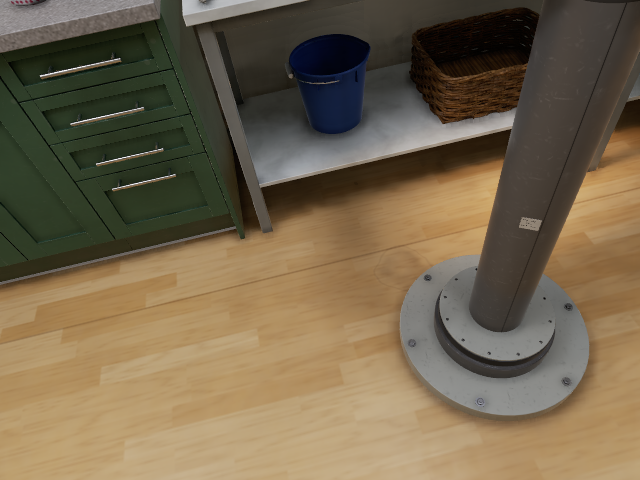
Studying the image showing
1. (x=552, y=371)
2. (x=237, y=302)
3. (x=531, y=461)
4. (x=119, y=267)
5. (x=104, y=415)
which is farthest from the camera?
(x=119, y=267)

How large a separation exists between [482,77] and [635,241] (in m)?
0.766

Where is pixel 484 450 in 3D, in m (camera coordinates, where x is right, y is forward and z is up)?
(0.434, 1.226, -0.556)

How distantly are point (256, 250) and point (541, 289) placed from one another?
97.8 cm

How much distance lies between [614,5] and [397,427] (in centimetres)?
108.5

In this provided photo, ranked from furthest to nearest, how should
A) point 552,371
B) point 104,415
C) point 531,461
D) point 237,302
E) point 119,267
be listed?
point 119,267
point 237,302
point 104,415
point 552,371
point 531,461

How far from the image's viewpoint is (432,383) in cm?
130.9

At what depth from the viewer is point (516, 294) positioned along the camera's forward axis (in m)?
1.135

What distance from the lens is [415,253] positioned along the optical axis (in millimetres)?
1661

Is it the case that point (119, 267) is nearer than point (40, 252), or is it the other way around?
point (40, 252)

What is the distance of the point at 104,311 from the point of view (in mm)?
1657

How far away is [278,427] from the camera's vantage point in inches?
52.22

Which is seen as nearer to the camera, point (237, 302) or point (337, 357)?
point (337, 357)

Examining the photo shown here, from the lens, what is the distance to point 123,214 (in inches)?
62.72

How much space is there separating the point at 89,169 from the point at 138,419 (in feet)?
2.531

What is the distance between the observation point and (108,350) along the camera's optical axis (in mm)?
1553

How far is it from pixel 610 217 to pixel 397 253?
772 mm

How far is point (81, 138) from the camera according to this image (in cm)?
134.2

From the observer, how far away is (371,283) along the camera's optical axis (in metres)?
1.601

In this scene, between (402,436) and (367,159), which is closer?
(402,436)

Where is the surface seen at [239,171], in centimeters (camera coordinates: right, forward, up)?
(-35.7, 205.7, 30.3)

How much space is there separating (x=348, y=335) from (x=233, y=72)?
1117mm

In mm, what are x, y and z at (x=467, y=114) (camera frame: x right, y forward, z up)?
(535, 1686, 456)
